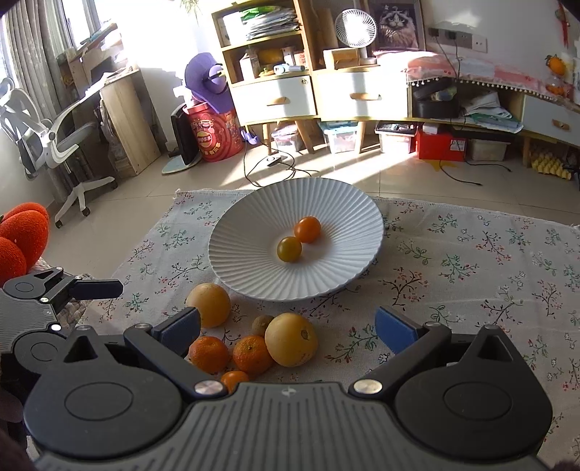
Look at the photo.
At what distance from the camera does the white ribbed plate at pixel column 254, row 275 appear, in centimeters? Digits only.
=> 29.3
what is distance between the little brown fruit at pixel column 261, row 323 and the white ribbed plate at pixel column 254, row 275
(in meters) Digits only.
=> 0.061
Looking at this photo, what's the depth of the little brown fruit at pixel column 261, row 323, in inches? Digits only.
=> 9.9
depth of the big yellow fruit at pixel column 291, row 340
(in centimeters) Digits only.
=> 21.5
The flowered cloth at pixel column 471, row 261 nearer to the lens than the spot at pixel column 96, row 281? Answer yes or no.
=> no
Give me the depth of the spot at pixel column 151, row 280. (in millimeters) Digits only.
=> 348
